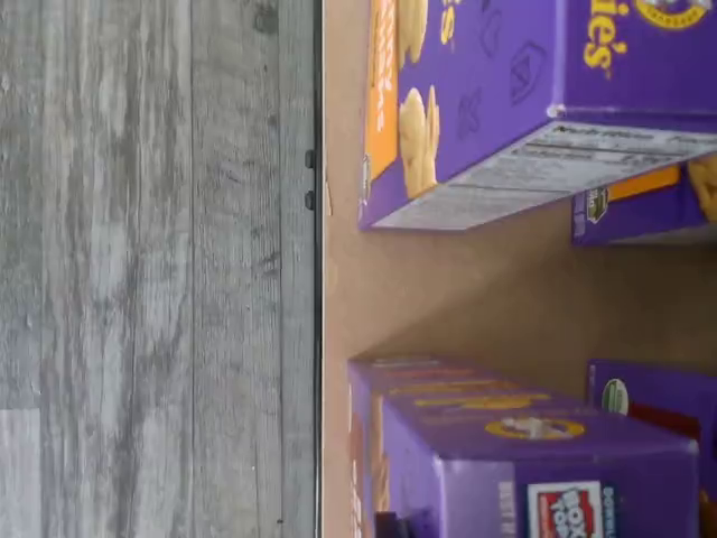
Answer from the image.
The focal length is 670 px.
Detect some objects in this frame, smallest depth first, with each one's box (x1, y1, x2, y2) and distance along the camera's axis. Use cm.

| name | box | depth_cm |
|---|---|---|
| purple snack box | [360, 0, 717, 231] | 15.4 |
| purple snack box | [572, 165, 717, 245] | 25.6 |
| purple snack box | [588, 360, 717, 504] | 25.6 |

